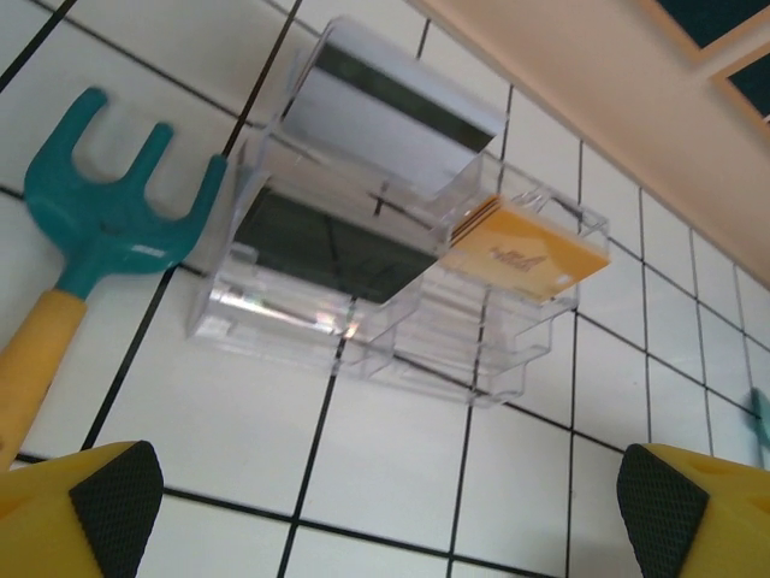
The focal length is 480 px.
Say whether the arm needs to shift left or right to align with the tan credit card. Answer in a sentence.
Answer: That's right.
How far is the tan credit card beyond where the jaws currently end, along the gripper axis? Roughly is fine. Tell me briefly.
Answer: 167 mm forward.
